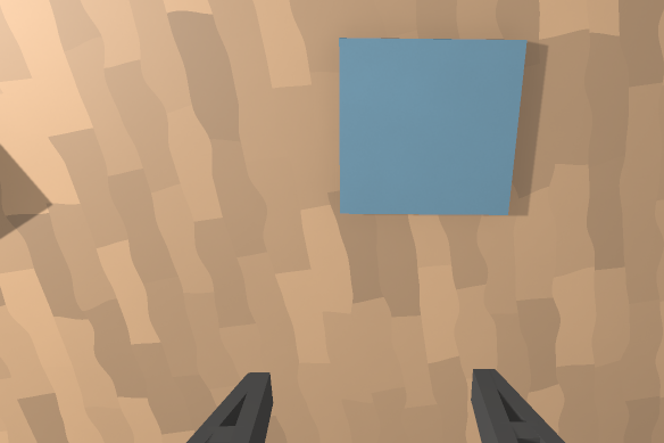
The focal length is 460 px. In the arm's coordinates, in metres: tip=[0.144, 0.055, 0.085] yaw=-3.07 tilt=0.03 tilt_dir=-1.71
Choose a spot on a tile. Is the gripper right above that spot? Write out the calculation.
Tile: pixel (428, 124)
Where the gripper would land: (366, 210)
Offset right in the image ~ 0.025 m
Offset up in the image ~ 0.038 m
Image right, in the arm's axes = (cos(yaw), sin(yaw)) = (cos(-3.07), sin(-3.07)) = (-0.997, -0.072)
Image up, in the arm's axes = (-sin(yaw), cos(yaw)) = (0.072, -0.997)
Move = offset right * image right + offset up * image up = 0.025 * (-0.997, -0.072) + 0.038 * (0.072, -0.997) = (-0.022, -0.040) m
New position = tip + move = (0.144, 0.055) + (-0.022, -0.040) = (0.122, 0.015) m
Length of the move = sqrt((-0.022)**2 + (-0.040)**2) = 0.046 m
Lined up (within 0.02 m)? 0.046 >= 0.02, so no
